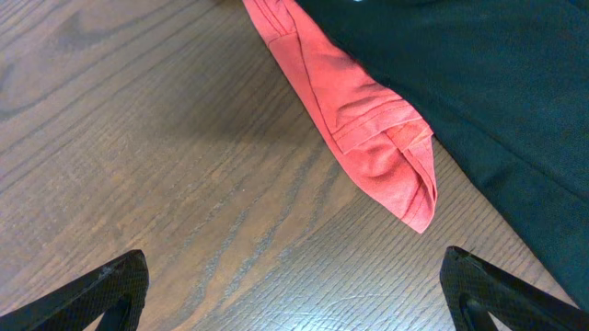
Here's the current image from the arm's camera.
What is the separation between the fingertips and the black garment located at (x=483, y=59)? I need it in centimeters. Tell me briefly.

About 22.9 centimeters from the black garment located at (x=483, y=59).

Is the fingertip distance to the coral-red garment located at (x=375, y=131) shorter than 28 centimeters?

Yes.

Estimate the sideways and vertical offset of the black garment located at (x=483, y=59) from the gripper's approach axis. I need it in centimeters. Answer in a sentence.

Aligning the claw with the black garment located at (x=483, y=59) in the tool frame takes 14.6 centimeters right and 5.0 centimeters up.

